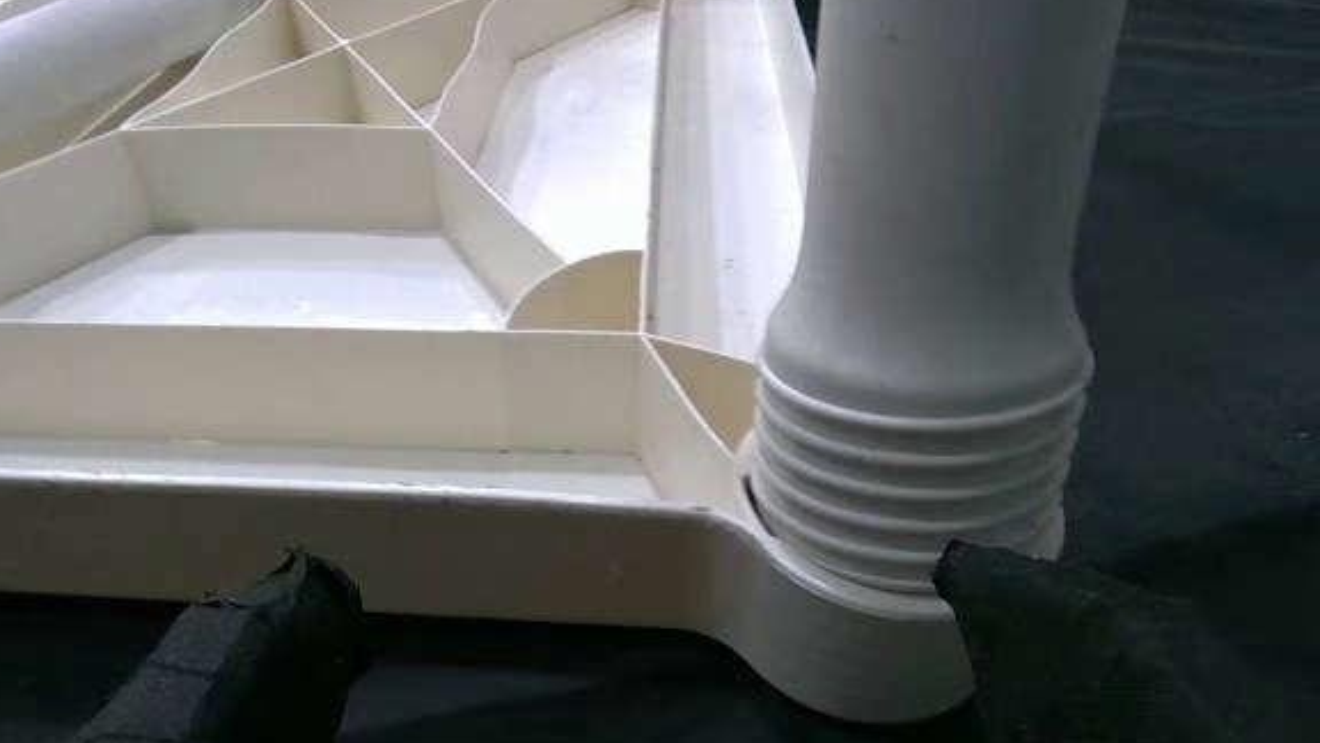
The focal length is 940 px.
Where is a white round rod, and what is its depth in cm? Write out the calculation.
Location: (924, 361)
Endpoints: (803, 244), (1068, 282)
Apparent span = √((1068 - 803)² + (282 - 244)²) = 268 px
Real span ≈ 3.3 cm
Distance from the camera = focal length × real span / apparent span = 940 × 3.3 / 268 = 11.6 cm
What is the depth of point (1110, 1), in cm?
9.7
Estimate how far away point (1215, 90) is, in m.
0.348
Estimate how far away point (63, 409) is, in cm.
19.6
